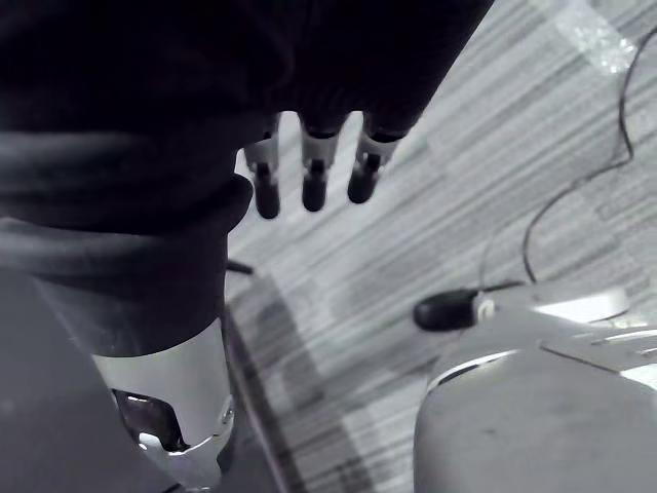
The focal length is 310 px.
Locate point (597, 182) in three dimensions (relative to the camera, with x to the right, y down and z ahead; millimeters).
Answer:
(457, -123, 509)

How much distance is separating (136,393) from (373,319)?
0.591m

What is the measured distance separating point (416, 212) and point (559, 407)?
54.2 cm

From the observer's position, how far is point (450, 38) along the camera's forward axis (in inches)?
2.60

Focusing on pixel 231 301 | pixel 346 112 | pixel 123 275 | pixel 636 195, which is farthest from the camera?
pixel 231 301

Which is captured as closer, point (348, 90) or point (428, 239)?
point (348, 90)

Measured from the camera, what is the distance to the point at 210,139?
0.051 meters

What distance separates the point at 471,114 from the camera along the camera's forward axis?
586 millimetres

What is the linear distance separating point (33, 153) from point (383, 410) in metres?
0.679

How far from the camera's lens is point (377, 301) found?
634 millimetres

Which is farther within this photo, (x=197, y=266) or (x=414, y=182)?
(x=414, y=182)

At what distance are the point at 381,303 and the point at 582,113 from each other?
1.566 feet

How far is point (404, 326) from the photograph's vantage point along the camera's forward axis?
611mm

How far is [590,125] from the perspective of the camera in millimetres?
516

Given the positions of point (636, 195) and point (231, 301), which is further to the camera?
point (231, 301)

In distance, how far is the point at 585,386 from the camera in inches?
4.29

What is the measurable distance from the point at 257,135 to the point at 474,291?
585mm

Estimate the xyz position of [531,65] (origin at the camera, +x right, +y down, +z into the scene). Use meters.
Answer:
(0.377, -0.344, 0.553)

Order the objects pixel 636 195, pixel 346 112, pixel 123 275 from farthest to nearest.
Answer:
pixel 636 195 → pixel 346 112 → pixel 123 275

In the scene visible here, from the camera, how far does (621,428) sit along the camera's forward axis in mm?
87

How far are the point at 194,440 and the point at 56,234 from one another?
2.51 inches

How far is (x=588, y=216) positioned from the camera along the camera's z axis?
0.512 meters

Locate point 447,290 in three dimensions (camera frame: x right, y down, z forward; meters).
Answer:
(0.239, 0.062, 0.587)
